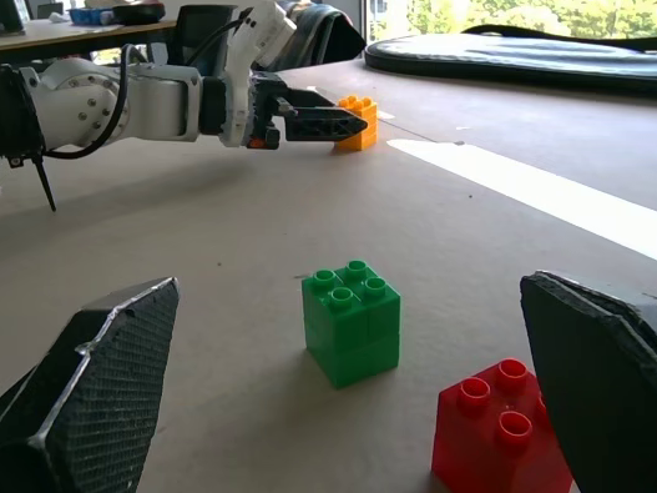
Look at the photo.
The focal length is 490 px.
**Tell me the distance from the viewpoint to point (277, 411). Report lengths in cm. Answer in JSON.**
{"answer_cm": 19.5}

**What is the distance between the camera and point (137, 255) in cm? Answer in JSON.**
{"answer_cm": 30.6}

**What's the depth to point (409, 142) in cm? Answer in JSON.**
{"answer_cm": 47.0}

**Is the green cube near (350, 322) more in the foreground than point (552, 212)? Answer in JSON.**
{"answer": true}

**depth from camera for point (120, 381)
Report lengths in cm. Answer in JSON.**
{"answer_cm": 7.3}

